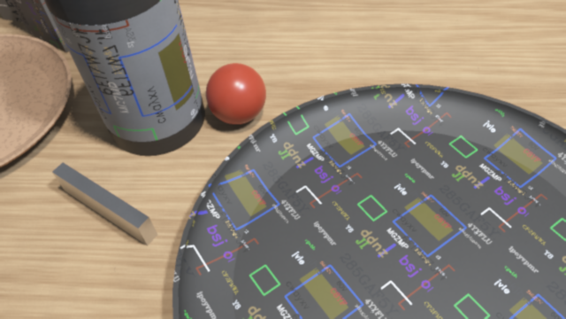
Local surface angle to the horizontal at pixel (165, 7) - 90 degrees
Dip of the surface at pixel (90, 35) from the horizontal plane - 90 degrees
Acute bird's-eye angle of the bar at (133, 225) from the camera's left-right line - 34 degrees
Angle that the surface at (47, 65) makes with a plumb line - 62 degrees
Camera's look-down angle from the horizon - 52 degrees
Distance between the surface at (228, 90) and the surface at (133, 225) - 9.9 centimeters
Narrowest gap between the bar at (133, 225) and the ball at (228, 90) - 8.1 centimeters
